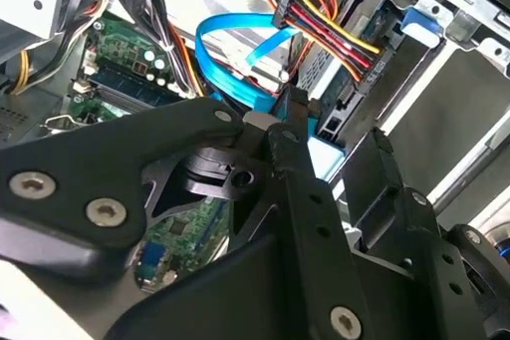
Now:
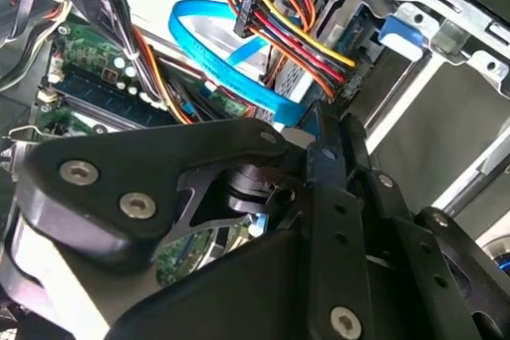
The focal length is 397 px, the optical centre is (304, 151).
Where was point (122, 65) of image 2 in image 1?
[151, 58]
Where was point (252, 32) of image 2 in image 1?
[288, 24]
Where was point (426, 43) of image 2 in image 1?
[442, 32]
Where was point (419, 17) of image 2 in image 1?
[436, 8]
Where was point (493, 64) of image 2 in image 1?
[500, 50]
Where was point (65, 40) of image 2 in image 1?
[99, 35]
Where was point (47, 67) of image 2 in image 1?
[81, 60]
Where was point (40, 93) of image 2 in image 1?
[75, 84]
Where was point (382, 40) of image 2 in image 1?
[404, 29]
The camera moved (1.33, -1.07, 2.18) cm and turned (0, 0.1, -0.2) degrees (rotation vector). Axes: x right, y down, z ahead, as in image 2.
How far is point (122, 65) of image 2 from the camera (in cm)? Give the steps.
Same point in image 1: (151, 58)
Lens distortion: small
With the camera's turn undone = (151, 58) rotated by (0, -0.1, 0.2) degrees = (151, 57)
Shift in x = 151 - 122 = 29 px
Pixels from centre = 151 - 304 = -153 px
Depth = (focal length * move right - pixels from centre * move ahead) / shift = (397 * 1.33 - (-153) * 2.18) / 29 = (528.01 - (-333.54)) / 29 = 861.55 / 29 = 29.7 cm
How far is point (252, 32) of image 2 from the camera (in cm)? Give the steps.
Same point in image 1: (288, 24)
Lens distortion: small
With the camera's turn undone = (288, 24) rotated by (0, -0.1, 0.2) degrees = (288, 24)
Shift in x = 288 - 252 = 36 px
Pixels from centre = 288 - 304 = -16 px
Depth = (focal length * move right - pixels from centre * move ahead) / shift = (397 * 1.33 - (-16) * 2.18) / 36 = (528.01 - (-34.88)) / 36 = 562.89 / 36 = 15.6 cm
